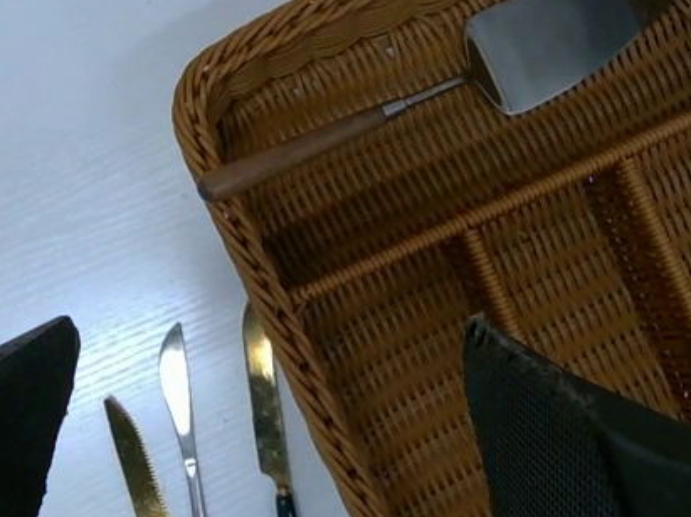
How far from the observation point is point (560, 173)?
12.48 inches

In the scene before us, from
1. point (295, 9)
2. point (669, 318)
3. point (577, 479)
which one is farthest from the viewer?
point (669, 318)

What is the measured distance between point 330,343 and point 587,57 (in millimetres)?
210

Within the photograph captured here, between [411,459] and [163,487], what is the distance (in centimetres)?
13.6

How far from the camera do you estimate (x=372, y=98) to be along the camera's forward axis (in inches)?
14.22

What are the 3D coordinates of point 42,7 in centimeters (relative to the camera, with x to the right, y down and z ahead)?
(-16.6, -13.8, 34.8)

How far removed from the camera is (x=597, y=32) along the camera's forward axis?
1.214 feet

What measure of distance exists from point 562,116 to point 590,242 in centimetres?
7.1

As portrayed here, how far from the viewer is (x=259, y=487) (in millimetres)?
362

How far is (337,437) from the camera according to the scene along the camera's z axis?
0.309m

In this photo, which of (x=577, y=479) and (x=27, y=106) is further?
(x=27, y=106)

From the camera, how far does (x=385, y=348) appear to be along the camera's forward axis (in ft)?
1.181

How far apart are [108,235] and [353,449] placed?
0.568 ft

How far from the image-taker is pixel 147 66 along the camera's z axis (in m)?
0.354

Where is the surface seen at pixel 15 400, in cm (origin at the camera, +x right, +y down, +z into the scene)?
(-6.0, 2.6, 11.5)

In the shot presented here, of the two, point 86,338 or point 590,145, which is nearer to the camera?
point 86,338

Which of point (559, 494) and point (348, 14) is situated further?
point (348, 14)

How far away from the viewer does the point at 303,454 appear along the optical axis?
0.365 m

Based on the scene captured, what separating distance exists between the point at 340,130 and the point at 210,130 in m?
0.061

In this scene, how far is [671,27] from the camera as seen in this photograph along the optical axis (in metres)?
0.379

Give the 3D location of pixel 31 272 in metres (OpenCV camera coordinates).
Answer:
(-0.172, 0.008, 0.348)

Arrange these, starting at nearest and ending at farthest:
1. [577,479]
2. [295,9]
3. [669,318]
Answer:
[577,479]
[295,9]
[669,318]

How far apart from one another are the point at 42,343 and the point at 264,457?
253 mm
